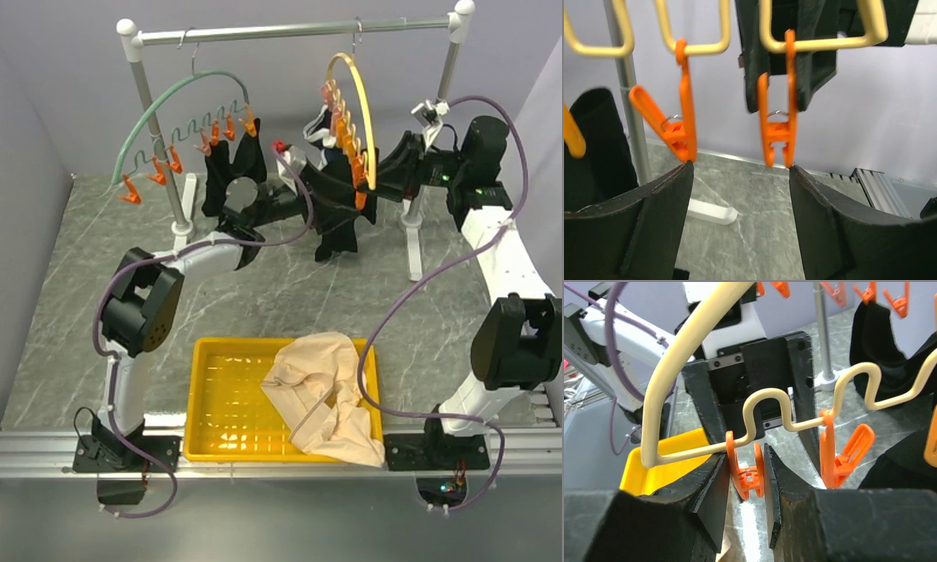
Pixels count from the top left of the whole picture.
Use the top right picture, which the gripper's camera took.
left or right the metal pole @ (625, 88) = left
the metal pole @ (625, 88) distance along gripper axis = 17 centimeters
